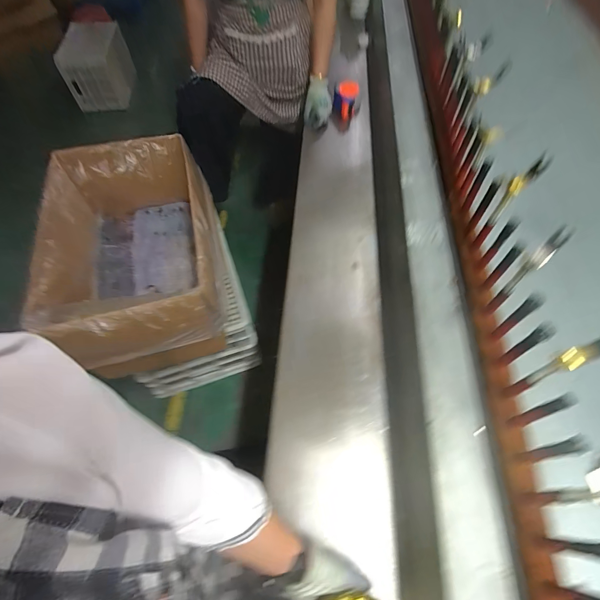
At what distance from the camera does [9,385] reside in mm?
197

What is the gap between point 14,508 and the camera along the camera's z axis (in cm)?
18.3

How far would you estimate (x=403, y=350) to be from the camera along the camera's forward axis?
30.40 inches

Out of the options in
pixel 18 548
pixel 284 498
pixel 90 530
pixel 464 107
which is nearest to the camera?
pixel 18 548

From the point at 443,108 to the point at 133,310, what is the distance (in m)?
0.975

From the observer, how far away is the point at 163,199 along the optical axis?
1270mm

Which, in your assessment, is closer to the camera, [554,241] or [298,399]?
[554,241]

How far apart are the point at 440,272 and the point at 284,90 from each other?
1.019 meters

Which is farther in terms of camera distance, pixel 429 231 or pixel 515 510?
pixel 429 231

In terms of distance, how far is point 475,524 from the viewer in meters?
0.504

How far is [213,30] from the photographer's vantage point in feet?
4.191

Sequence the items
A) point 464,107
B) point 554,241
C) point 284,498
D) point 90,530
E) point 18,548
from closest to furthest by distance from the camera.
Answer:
point 18,548 → point 90,530 → point 554,241 → point 284,498 → point 464,107

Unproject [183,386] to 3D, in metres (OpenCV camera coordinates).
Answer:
(-0.489, 0.362, 1.431)

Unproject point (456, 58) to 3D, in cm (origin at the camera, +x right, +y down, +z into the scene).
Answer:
(42.1, -64.8, 91.7)

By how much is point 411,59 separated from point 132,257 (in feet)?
3.981

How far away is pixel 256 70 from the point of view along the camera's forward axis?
125.1cm

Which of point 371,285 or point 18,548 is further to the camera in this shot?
point 371,285

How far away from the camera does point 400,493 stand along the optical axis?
681 mm

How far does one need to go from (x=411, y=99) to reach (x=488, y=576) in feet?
3.969

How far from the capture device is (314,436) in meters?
0.741

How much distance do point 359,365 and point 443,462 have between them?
29.3cm

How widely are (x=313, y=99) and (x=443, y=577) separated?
1.442 m

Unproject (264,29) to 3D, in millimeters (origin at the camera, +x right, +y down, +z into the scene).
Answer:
(-123, -933, 1175)
